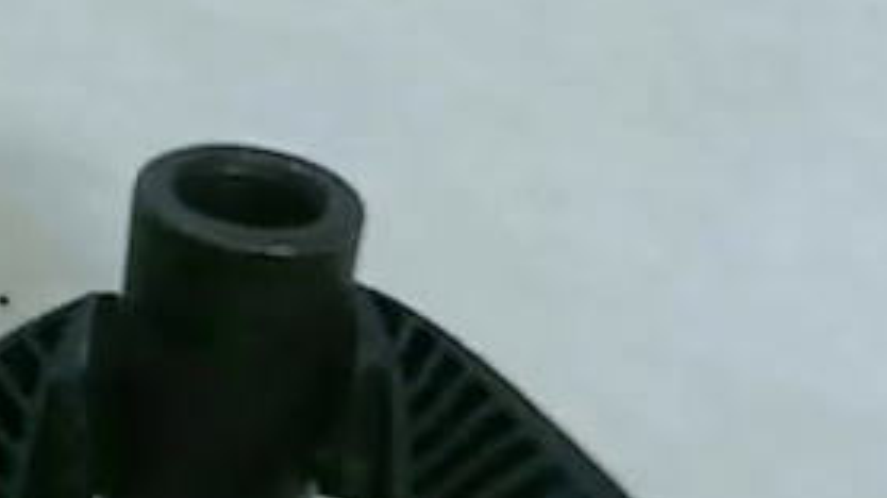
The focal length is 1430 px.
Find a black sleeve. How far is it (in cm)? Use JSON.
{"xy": [231, 285], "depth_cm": 11.2}
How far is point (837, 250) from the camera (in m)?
0.16
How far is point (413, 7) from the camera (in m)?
0.16
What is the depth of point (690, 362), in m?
0.16
